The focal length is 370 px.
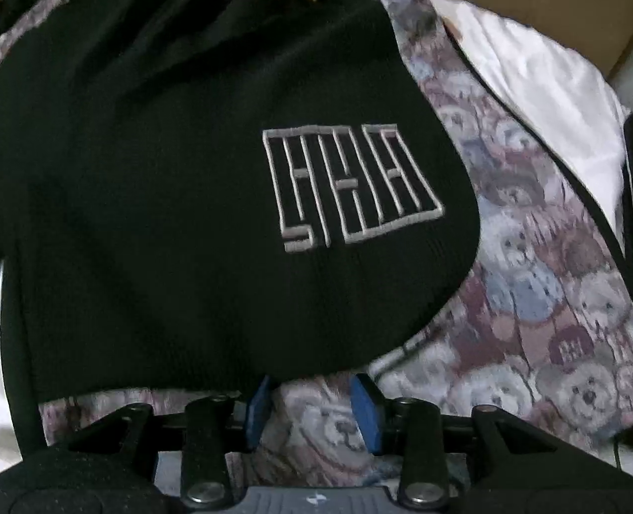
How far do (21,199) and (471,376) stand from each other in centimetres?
27.8

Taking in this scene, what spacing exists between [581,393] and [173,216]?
222mm

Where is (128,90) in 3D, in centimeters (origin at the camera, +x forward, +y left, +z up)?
(22.0, 13.3, 12.3)

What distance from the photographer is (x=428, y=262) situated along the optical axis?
0.171 meters

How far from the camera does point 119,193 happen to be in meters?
0.182

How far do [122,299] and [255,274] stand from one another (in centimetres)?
6.5

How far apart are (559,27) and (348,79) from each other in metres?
0.282

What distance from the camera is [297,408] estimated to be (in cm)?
13.8

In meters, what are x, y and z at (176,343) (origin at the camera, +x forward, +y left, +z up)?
(0.147, 0.060, -0.036)

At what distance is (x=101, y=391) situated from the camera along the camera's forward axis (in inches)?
5.35

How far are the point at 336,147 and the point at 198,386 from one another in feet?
0.476

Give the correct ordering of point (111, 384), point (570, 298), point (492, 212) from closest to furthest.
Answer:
point (111, 384) → point (570, 298) → point (492, 212)

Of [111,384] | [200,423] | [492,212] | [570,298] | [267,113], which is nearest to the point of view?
[200,423]

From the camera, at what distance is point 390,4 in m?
0.289

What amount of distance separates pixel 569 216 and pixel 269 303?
177 mm

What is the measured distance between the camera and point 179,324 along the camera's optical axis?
0.151 meters

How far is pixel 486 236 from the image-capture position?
17.9cm

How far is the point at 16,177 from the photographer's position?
189 mm

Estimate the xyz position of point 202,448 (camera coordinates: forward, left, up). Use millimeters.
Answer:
(66, 24, -39)

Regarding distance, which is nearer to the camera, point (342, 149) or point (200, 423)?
point (200, 423)

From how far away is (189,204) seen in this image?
0.181 meters

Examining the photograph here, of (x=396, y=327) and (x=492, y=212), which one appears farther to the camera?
(x=492, y=212)
